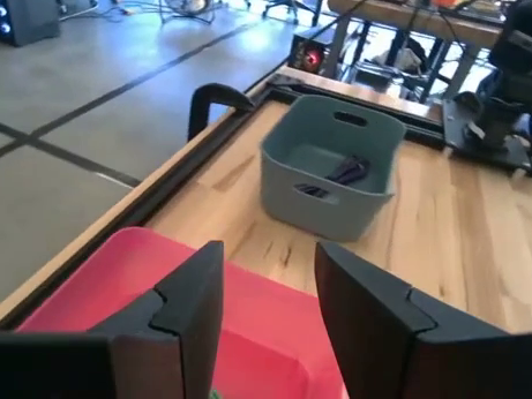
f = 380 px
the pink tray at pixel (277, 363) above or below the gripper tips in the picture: below
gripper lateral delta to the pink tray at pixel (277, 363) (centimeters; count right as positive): 2
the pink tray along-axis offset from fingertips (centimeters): 13
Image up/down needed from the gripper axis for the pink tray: down
